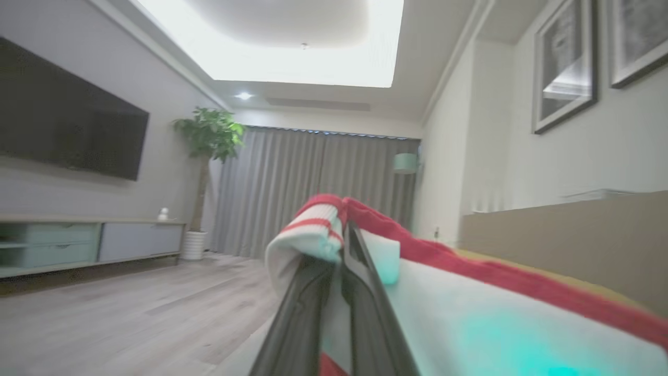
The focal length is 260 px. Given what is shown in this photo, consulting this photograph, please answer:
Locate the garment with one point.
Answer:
[307, 232]

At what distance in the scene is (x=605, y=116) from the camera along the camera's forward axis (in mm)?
946

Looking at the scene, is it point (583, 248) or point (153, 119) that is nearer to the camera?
point (583, 248)

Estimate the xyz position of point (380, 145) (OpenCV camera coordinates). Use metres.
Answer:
(0.667, -0.923, 3.729)

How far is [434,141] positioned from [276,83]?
2.05 meters

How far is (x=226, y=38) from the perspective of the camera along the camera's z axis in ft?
8.97

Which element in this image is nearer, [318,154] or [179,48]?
[179,48]

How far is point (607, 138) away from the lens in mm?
930

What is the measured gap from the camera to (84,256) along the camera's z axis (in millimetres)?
1864

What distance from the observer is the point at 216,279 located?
8.335 ft

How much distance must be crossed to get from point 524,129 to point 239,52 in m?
2.98

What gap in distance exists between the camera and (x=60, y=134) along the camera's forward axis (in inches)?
72.06

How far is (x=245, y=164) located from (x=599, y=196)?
12.922 ft

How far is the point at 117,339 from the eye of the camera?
1255 mm

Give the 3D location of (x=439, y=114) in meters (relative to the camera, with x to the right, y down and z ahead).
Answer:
(1.099, -1.001, 2.698)

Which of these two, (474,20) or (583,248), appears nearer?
(583,248)

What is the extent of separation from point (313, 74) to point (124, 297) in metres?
2.86

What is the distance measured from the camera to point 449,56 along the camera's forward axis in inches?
91.44
